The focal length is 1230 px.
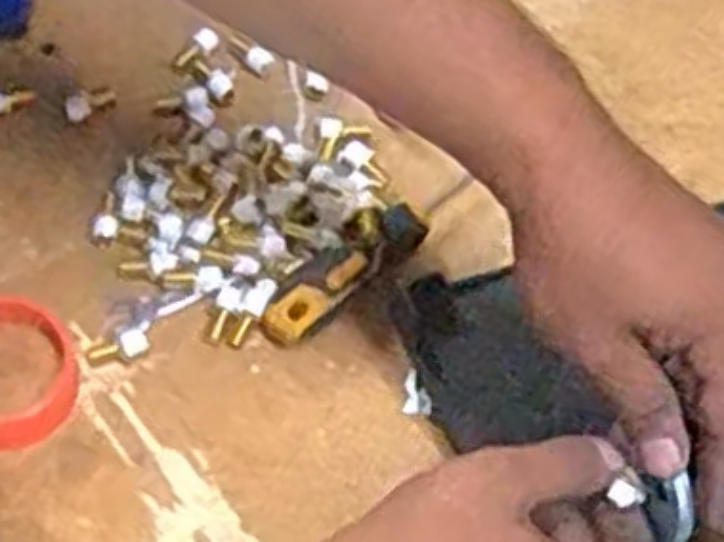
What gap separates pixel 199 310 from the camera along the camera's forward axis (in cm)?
59.3

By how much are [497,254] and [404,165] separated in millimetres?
74

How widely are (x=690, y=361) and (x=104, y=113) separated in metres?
0.35

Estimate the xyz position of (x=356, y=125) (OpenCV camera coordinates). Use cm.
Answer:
(-0.3, -7.6, 65.9)

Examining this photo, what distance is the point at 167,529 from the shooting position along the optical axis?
53.7cm

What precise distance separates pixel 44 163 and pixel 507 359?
0.26 metres

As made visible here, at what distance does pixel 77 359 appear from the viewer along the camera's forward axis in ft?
1.88

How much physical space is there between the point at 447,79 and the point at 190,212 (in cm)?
21.9

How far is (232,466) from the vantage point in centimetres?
55.8

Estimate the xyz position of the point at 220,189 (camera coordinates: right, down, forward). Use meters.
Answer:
(-0.069, -0.039, 0.609)

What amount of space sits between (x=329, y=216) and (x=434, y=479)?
0.688 feet

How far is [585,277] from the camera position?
0.42 meters

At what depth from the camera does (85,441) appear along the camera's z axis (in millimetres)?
554

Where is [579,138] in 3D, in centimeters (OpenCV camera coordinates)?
(7.3, -4.4, 42.2)

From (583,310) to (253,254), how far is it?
0.696ft

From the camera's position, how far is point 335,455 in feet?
1.85

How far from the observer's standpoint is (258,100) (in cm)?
66.6

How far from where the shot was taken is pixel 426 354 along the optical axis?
58.7 centimetres

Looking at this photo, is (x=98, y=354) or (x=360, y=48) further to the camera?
(x=98, y=354)

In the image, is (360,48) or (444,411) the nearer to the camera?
(360,48)

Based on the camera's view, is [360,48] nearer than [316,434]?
Yes
